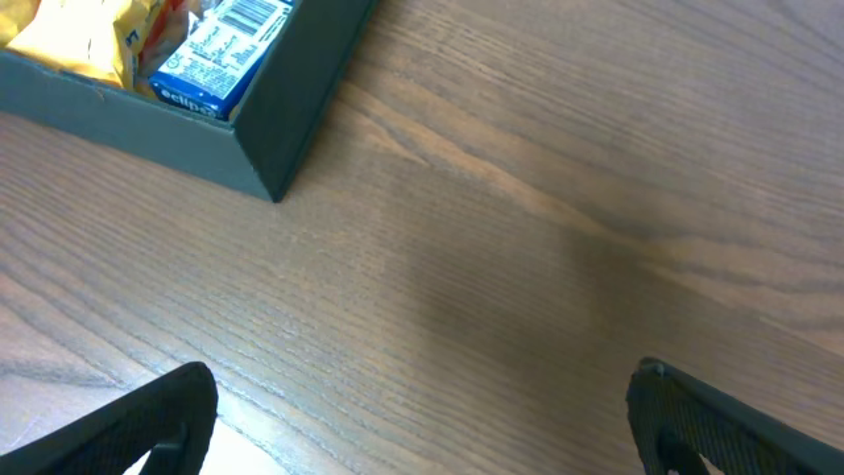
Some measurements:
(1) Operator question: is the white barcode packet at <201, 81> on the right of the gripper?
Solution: No.
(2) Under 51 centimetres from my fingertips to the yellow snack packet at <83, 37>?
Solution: Yes.
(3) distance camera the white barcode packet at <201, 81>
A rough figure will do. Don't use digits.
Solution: Nineteen centimetres.
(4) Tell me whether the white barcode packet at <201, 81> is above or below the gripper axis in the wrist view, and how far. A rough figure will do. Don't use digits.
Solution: Up five centimetres.
